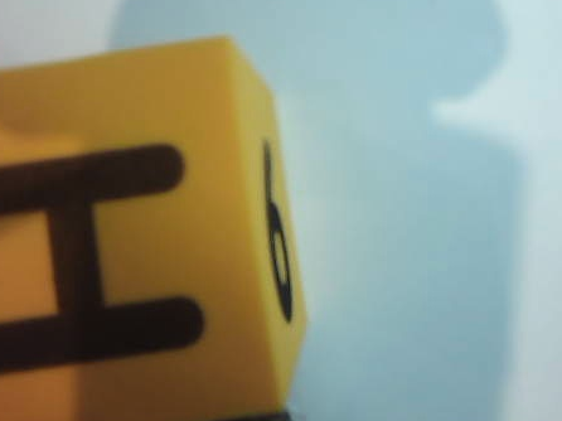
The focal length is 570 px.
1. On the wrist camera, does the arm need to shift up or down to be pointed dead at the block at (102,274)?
up
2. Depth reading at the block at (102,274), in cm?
7.6 cm
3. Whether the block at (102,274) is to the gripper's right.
no
